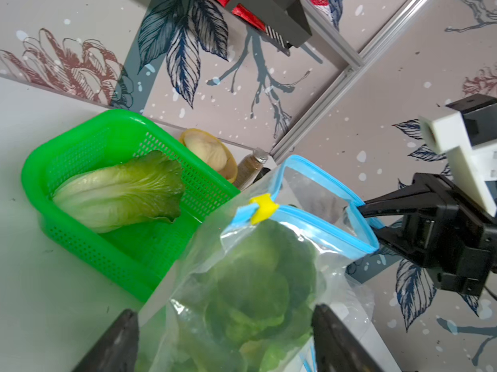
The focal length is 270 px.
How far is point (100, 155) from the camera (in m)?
0.478
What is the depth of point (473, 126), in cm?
20.9
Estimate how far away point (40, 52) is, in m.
0.538
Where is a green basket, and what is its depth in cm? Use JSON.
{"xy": [134, 135], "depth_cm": 50.4}
